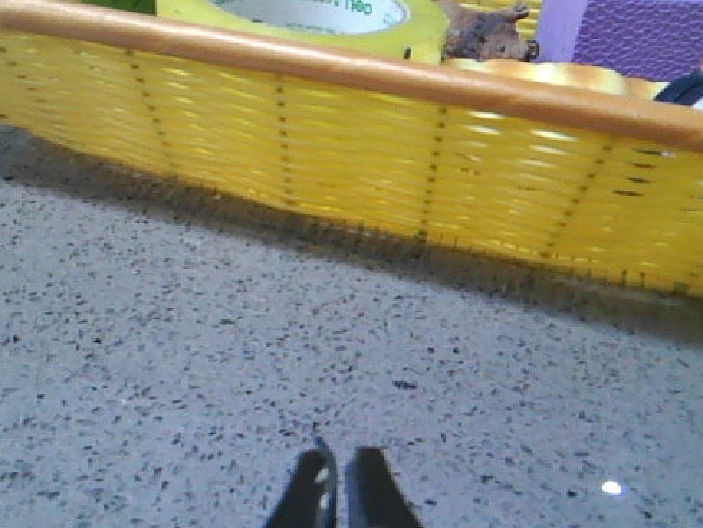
What's the hand-relative offset to the tape?
Left: 1.1cm, up: 8.5cm, forward: 24.0cm
Sideways and up-down adjustment to point the claw at the purple block?
Right: 12.7cm, up: 7.9cm
How far in front of the tool tip does the purple block sit along the approach axis, ignoring sideways offset?
22.6cm
